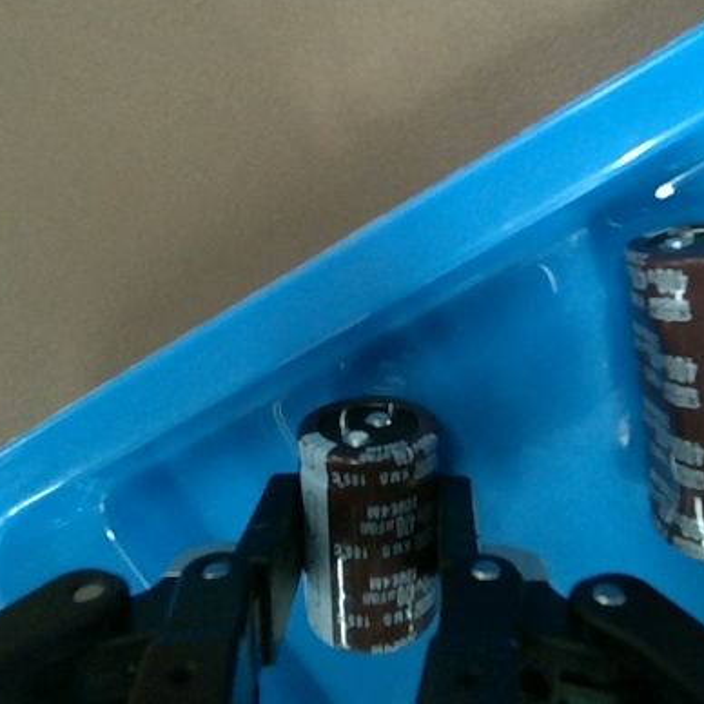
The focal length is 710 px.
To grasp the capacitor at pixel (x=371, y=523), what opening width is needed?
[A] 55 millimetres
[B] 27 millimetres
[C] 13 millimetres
[B]
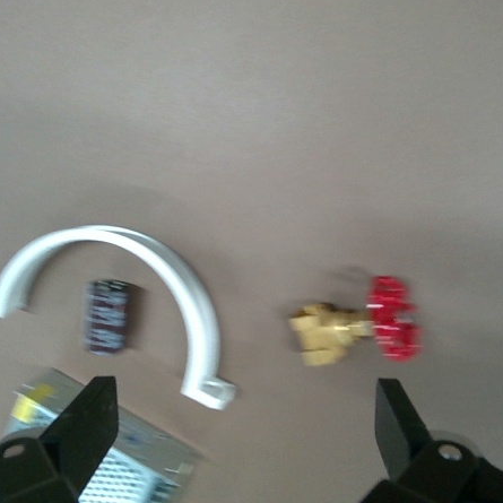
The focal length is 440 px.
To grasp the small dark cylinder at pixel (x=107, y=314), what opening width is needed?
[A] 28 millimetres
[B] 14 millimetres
[A]
